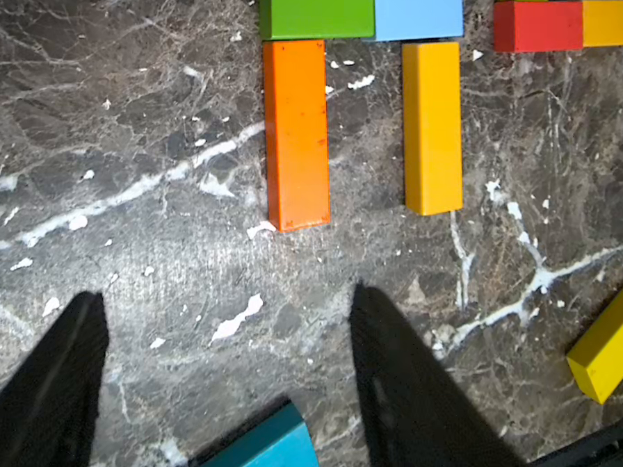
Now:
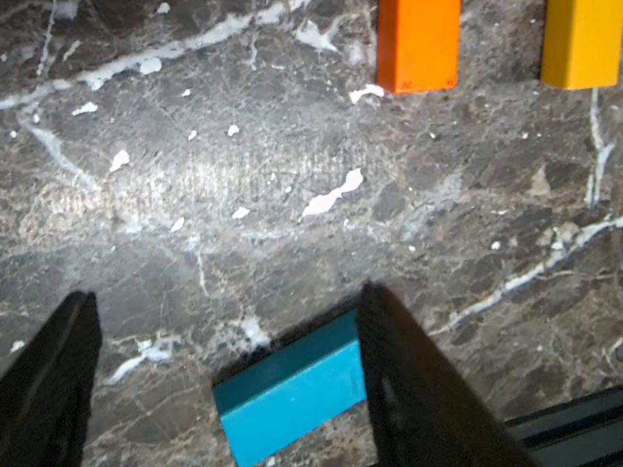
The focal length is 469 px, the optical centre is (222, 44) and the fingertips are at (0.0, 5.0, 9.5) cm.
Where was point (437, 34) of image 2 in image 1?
[310, 181]
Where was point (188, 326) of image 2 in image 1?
[112, 453]
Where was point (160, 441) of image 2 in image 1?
out of view
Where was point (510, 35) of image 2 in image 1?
[377, 170]
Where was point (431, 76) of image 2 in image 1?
[308, 215]
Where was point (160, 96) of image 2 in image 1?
[87, 247]
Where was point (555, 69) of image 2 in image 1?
[413, 198]
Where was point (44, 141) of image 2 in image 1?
out of view
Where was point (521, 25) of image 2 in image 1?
[385, 162]
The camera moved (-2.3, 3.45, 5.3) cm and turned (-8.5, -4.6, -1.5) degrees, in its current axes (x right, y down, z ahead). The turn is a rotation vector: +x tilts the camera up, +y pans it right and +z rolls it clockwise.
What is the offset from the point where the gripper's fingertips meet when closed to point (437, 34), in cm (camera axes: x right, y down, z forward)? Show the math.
In image 1: (310, 181)
Lens distortion: small
Corrected for the turn = (310, 181) rotated by (8.5, 4.6, 1.5) degrees = (344, 113)
Shift in x = 344 - 437 = -93 px
Pixels from centre = 344 - 222 = 122 px
Depth = (focal length × move right - pixels from centre × move ahead) / shift = (469 × (-2.3) - 122 × 5.3) / (-93) = (-1078.7 - 646.6) / (-93) = -1725.3 / (-93) = 18.6 cm
Right of the camera = (x - centre x) × depth / focal length = (437 - 222) × 18.6 / 469 = 8.5 cm
Down from the camera = (y - centre y) × depth / focal length = (34 - 44) × 18.6 / 469 = -0.4 cm
Offset = (right, down, depth) - fingertips = (8.5, -0.4, 18.6) - (0.0, 5.0, 9.5) = (8.5, -5.4, 9.1) cm
Is that point where the fingertips would close? no
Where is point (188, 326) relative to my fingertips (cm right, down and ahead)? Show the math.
In image 1: (112, 453)
Lens distortion: small
Corrected for the turn = (112, 453) rotated by (8.5, 4.6, 1.5) degrees = (152, 337)
Shift in x = 152 - 188 = -36 px
Pixels from centre = 152 - 222 = -70 px
Depth = (focal length × move right - pixels from centre × move ahead) / shift = (469 × (-2.3) - (-70) × 5.3) / (-36) = (-1078.7 - (-371)) / (-36) = -707.7 / (-36) = 19.7 cm
Right of the camera ≈ -1.4 cm
Down from the camera ≈ 11.1 cm
Offset = (right, down, depth) - fingertips = (-1.4, 11.1, 19.7) - (0.0, 5.0, 9.5) = (-1.4, 6.1, 10.2) cm
Is that point where the fingertips would close? no
